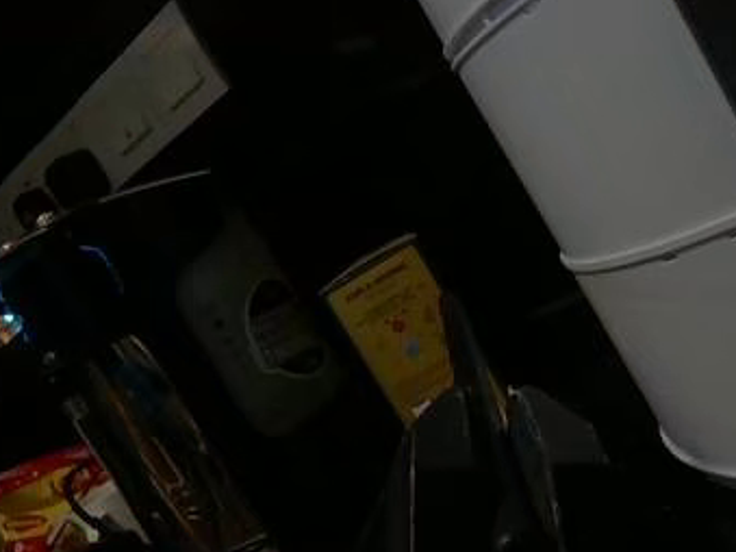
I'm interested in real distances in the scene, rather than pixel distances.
Query: how far the spot at [176, 435] from the spot at [702, 244]
Reply in plain English.
Result: It comes to 326 millimeters.
Query: Please identify which of the spot at [476, 38] and the spot at [159, 483] is nearest the camera. Reply in plain English.
Result: That would be the spot at [476, 38].
Query: Please tell me the depth of the spot at [107, 142] as seen from the camera. Reply in plain English.
Result: Around 818 millimeters.
